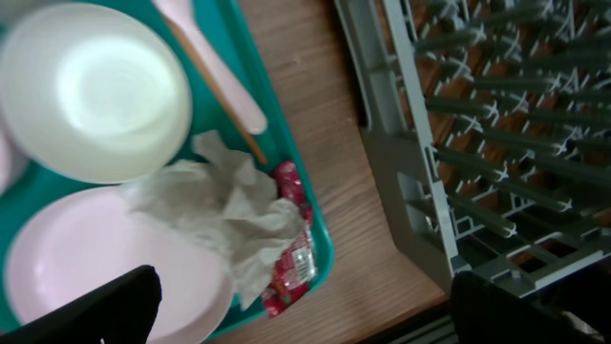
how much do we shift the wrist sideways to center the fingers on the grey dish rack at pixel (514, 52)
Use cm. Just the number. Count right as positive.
+20.1
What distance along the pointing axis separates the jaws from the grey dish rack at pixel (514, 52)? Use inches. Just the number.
9.8
